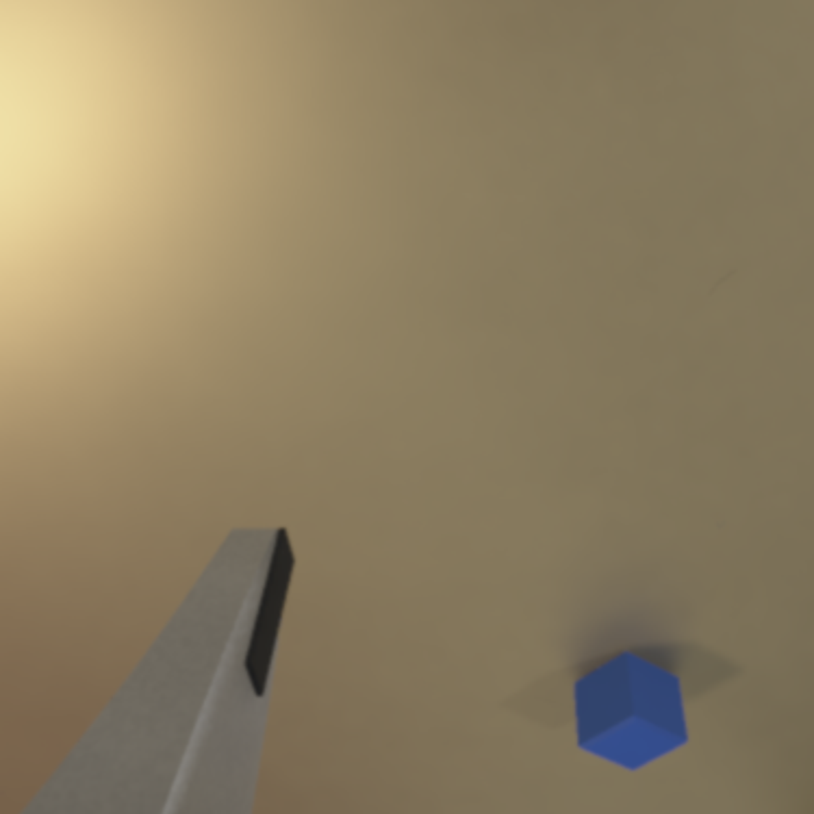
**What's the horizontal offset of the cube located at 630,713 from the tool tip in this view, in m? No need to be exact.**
0.03 m to the right.

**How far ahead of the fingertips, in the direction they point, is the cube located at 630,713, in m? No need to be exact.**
Approx. 0.09 m.

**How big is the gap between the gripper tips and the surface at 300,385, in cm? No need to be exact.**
About 14 cm straight-line.

